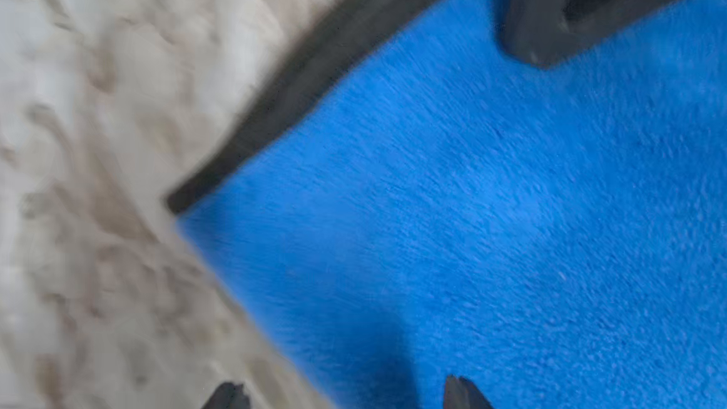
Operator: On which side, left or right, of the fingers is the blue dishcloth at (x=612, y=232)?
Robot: Right.
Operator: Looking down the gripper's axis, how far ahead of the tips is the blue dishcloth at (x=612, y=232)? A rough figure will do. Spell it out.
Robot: Four centimetres.
